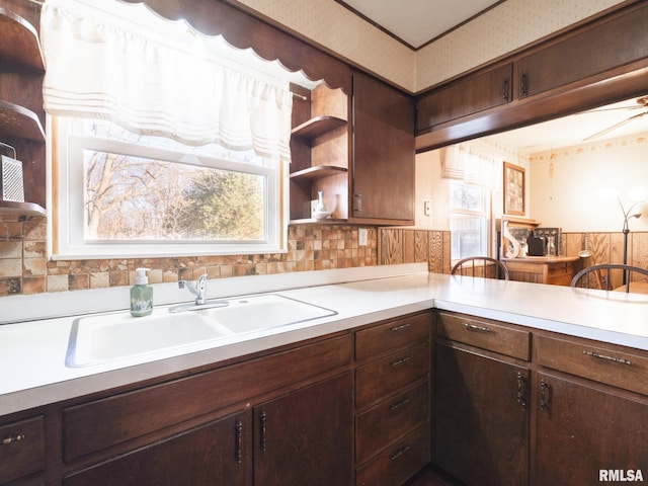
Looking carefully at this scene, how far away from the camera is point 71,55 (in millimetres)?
1134

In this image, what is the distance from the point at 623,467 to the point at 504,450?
37 centimetres

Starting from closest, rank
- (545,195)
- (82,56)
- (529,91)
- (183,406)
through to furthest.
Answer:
(183,406)
(82,56)
(529,91)
(545,195)

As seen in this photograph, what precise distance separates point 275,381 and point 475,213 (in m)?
3.12

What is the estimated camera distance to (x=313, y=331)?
1.05 metres

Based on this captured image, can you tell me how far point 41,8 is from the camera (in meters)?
1.14

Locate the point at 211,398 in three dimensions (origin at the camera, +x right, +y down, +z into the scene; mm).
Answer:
(-314, 432, 852)

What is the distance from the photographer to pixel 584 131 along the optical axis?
3.50 m

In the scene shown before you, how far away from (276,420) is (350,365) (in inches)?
13.2

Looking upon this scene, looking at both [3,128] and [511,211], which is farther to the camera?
[511,211]

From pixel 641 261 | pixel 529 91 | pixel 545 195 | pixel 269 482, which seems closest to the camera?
pixel 269 482

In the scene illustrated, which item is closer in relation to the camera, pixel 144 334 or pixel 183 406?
pixel 183 406

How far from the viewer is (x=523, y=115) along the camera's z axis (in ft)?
5.50

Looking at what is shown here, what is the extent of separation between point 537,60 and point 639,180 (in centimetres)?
335

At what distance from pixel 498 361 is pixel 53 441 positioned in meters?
1.44

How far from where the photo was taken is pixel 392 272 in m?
2.28

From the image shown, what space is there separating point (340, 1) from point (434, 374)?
1.93 m

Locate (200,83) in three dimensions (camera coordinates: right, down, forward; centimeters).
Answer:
(-57, -74, 142)

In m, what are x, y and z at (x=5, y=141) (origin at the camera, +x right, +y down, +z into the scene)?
(-1.11, -0.36, 1.07)

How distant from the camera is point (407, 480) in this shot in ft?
4.64

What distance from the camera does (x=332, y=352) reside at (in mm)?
1112

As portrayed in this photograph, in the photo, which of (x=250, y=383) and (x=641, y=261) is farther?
(x=641, y=261)

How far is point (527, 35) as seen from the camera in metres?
1.50
